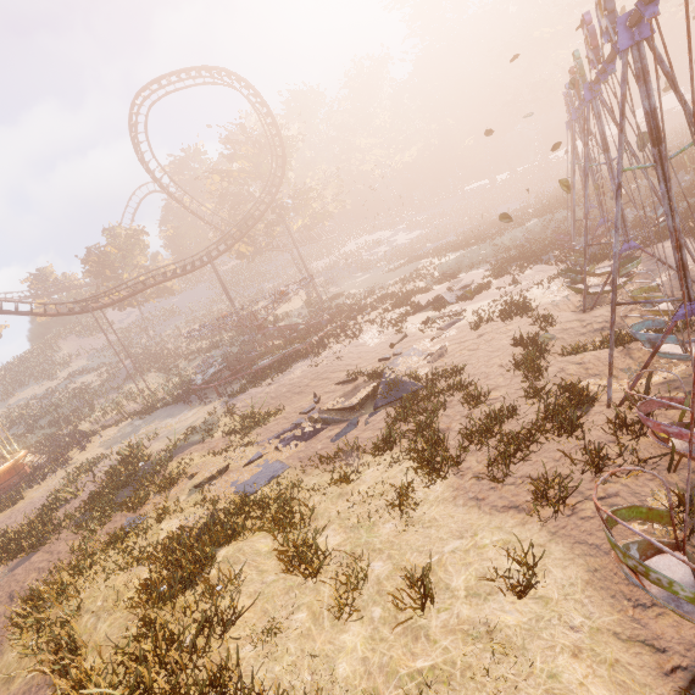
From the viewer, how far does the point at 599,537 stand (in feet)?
17.2

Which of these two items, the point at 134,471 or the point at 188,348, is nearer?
the point at 134,471

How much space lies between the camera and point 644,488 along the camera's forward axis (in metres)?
5.74

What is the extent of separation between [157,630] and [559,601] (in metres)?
5.90

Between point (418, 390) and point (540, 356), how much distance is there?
3.53 metres

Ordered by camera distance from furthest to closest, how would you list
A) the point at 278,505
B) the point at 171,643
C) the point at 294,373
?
1. the point at 294,373
2. the point at 278,505
3. the point at 171,643

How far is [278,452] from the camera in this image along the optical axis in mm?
12394

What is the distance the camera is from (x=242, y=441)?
14.8 meters

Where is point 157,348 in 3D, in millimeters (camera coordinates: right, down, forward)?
(-25783, 122, 53117)

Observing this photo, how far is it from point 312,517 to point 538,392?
19.1 feet

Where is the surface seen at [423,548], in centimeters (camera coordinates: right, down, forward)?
(127, 333, 639)

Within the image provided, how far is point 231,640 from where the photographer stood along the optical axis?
5.93 metres

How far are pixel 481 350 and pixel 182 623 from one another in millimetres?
11067

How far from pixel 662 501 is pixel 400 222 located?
7331 cm

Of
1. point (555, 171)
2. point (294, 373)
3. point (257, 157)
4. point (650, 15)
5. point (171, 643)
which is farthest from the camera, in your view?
point (555, 171)

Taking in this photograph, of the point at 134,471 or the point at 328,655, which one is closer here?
the point at 328,655

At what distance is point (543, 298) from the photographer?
654 inches

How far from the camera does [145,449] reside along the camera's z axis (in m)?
18.8

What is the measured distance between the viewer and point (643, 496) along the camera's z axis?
5.61 m

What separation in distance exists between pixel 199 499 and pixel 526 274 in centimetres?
1861

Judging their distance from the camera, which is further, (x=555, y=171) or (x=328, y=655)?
(x=555, y=171)

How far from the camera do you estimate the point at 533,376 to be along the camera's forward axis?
10084mm

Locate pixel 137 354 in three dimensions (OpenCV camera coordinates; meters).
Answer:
(-28.47, 0.95, 52.85)
